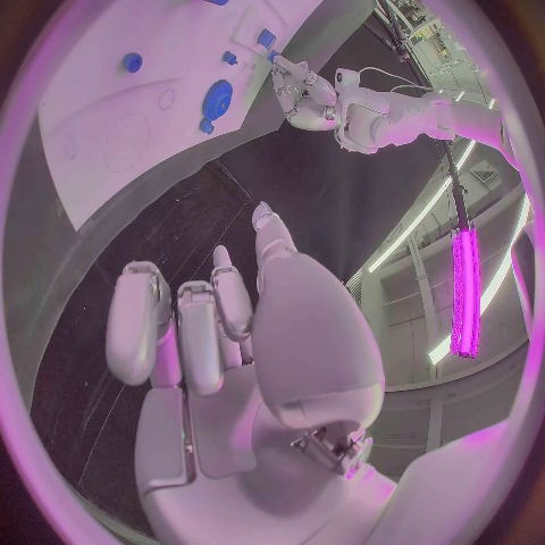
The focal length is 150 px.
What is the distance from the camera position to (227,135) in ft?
1.06

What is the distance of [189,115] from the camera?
0.17 meters

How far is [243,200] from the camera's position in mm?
968

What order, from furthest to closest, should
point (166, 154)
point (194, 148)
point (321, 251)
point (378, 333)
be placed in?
point (378, 333) → point (321, 251) → point (194, 148) → point (166, 154)

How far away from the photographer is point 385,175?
2.244 ft

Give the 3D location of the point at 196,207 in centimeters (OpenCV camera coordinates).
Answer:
(-39.0, -28.6, 77.3)

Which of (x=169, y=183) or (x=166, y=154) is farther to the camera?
(x=169, y=183)

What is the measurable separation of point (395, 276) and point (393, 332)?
2.797 ft

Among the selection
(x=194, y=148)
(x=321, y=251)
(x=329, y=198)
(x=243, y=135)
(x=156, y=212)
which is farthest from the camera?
(x=321, y=251)

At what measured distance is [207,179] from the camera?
2.707ft

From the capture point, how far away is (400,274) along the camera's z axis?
2247 millimetres

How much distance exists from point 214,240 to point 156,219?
0.33 m

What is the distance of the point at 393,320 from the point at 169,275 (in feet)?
10.53

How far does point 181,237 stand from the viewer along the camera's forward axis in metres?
0.70

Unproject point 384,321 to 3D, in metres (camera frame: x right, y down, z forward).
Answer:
(2.128, 0.733, 2.258)

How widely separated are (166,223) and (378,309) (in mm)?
2908

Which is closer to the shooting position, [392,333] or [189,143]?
[189,143]

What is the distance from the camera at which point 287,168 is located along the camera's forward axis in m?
0.82

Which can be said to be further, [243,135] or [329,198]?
[329,198]

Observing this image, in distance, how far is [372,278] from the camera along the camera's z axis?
7.253 ft

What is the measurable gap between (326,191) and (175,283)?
3.089 ft

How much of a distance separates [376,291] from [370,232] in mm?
1777

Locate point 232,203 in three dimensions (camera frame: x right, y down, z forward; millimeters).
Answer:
(-220, -341, 915)
